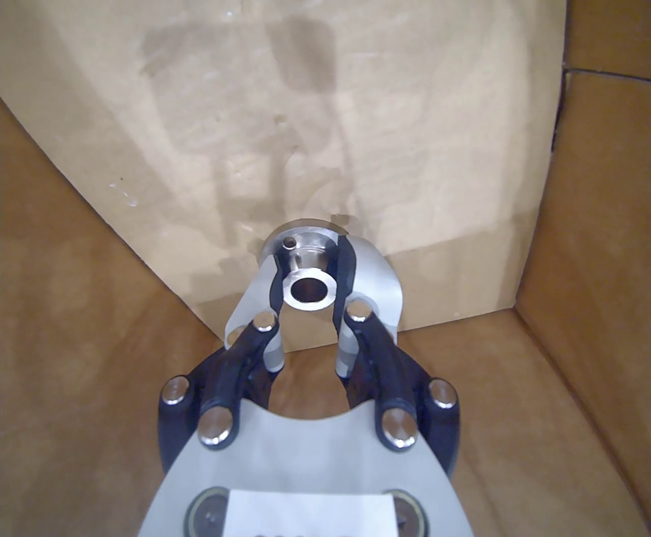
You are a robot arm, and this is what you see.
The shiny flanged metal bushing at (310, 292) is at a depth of 0.124 meters.
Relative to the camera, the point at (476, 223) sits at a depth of 0.120 meters.
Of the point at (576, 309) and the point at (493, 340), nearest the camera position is the point at (576, 309).
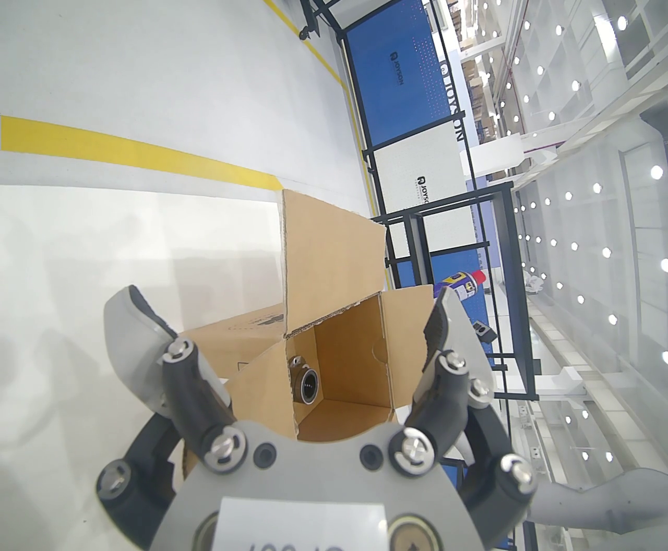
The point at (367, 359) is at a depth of 0.487 meters.
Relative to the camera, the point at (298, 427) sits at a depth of 0.456 meters.
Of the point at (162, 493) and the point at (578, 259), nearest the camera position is the point at (162, 493).
